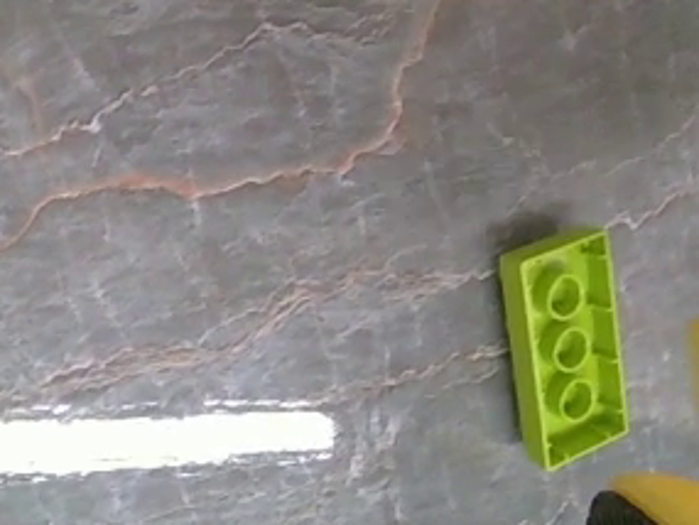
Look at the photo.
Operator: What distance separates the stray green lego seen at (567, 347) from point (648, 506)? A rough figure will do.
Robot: 21 centimetres
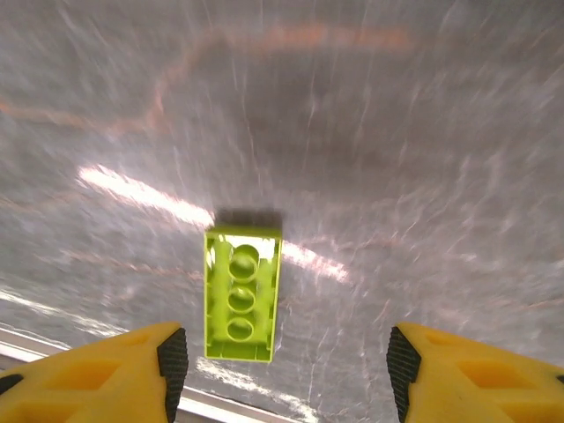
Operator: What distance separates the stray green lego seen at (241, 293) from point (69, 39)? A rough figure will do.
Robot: 12 centimetres
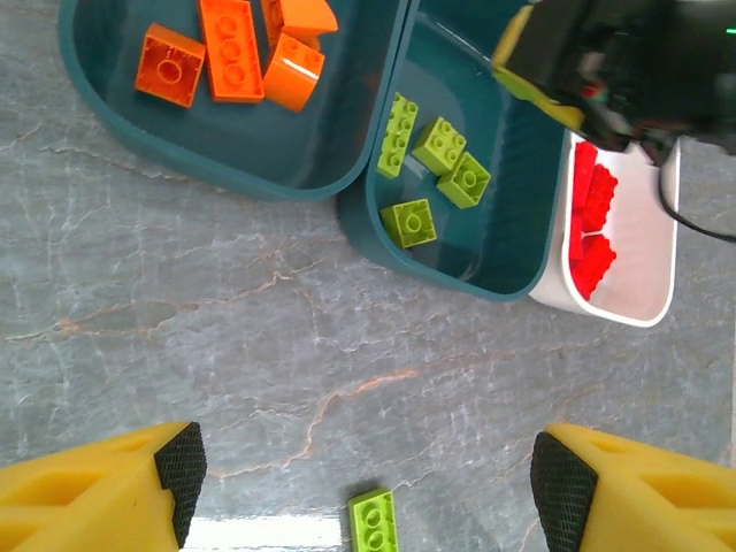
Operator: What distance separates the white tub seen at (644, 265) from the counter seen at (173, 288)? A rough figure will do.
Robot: 44 centimetres
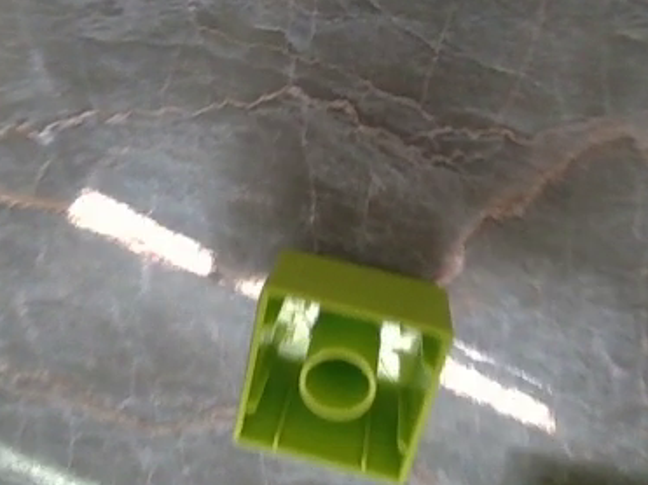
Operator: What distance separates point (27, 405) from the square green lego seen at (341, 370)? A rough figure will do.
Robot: 8 centimetres
